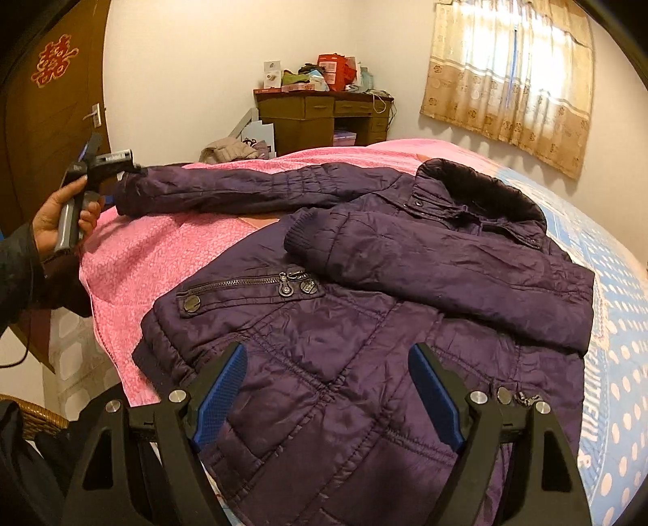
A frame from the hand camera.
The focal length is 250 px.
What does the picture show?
A dark purple padded jacket lies spread out on a bed in a bedroom, with two gripper devices in front of it.
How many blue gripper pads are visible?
There are two blue gripper pads.
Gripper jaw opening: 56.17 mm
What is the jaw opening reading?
56.17 mm
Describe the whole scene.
A bedroom is seen from above a bed where a quilted purple jacket is laid out on pink and blue bedding. A wooden desk with various items on top stands against the far wall, near a curtained window. At the left, a person's hand holds a black handheld device in front of a brown door.
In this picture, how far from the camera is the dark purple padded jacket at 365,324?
Looks like 0.198 meters.
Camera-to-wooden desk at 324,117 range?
The depth is 1.464 meters.
